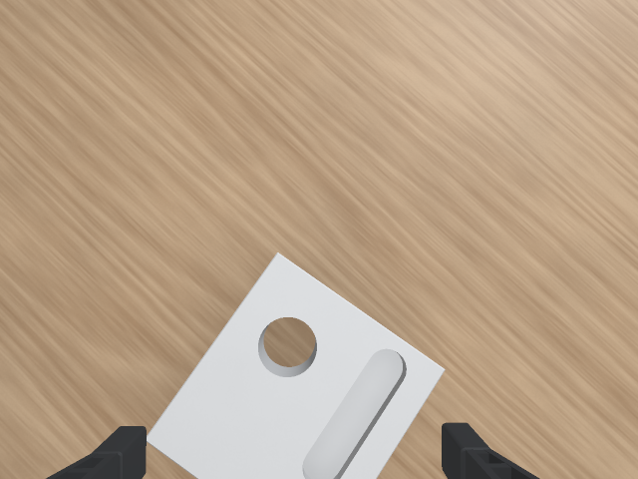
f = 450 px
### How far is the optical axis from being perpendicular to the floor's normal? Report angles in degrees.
83

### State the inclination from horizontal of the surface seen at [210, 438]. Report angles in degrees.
0

